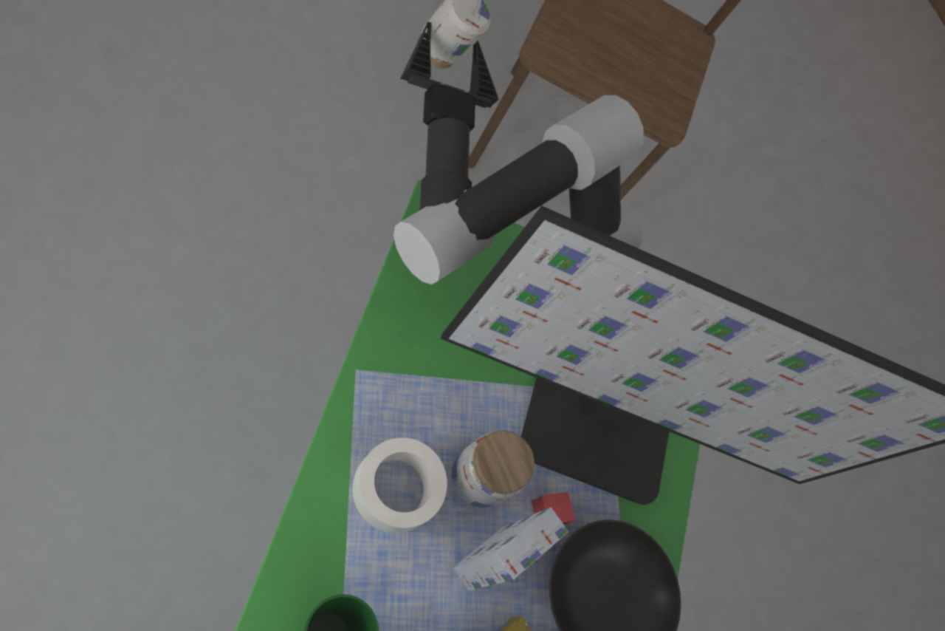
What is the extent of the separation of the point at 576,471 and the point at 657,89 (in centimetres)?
114.2

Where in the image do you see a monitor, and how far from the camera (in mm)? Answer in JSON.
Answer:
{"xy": [679, 368], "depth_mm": 938}

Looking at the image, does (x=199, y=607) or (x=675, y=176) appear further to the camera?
(x=675, y=176)

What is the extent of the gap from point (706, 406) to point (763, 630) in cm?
126.3

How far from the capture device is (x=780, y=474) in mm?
1127

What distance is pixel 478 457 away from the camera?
1.00 metres

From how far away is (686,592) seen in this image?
1.97 m

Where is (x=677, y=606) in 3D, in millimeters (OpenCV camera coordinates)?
(271, 385, 1063)

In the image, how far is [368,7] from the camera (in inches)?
92.28

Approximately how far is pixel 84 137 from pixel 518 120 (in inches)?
45.63

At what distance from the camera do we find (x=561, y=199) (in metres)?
2.30

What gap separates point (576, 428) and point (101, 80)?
154.8 cm

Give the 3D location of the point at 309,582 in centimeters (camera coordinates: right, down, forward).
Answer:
(-19.8, 32.5, 97.9)

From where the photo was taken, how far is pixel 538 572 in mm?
1071

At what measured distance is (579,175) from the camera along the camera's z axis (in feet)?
3.13

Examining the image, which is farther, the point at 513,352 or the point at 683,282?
the point at 513,352

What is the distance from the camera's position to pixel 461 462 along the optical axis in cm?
104.2

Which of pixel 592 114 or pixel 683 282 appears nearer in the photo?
pixel 683 282
